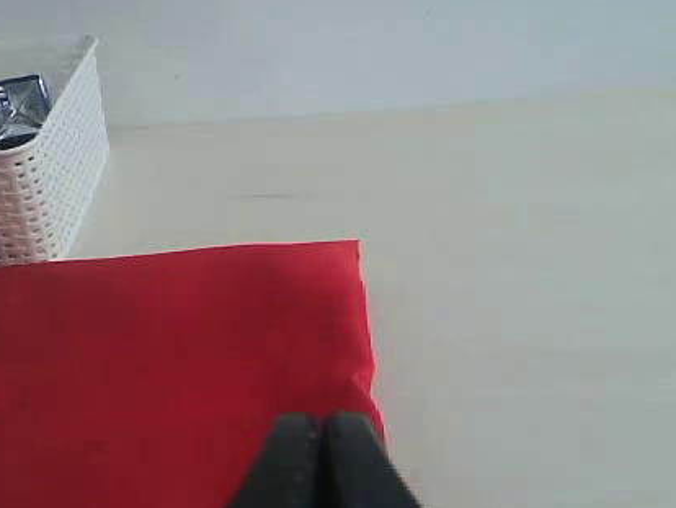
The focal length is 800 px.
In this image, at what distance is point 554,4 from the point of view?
644mm

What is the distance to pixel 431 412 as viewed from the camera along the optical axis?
381 millimetres

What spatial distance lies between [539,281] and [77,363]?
0.842 feet

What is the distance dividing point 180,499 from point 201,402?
0.183ft

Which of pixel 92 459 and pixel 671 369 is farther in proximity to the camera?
pixel 671 369

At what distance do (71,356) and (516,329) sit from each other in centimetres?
23.2

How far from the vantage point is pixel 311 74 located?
670mm

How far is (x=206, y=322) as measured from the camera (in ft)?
1.403

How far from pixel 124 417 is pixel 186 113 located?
371 mm

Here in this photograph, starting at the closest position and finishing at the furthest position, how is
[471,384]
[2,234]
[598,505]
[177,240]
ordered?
1. [598,505]
2. [471,384]
3. [2,234]
4. [177,240]

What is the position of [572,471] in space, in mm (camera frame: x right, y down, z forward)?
(99, 92, 348)

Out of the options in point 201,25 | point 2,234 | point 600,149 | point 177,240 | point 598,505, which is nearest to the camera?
point 598,505

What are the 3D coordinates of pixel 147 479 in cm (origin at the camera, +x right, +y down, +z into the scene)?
(-8.1, 9.6, 34.3)

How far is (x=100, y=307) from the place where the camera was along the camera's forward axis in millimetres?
438

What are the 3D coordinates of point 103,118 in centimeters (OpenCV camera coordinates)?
(-18.7, -10.8, 63.6)

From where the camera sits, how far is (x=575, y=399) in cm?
38.3

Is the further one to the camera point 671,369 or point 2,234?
point 2,234

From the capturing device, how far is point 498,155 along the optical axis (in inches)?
23.63

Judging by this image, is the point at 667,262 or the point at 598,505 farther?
the point at 667,262

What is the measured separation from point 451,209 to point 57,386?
0.274 meters

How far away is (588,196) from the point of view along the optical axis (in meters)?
0.542

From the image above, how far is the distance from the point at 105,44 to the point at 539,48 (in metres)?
0.354

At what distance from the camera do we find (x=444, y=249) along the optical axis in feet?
1.636
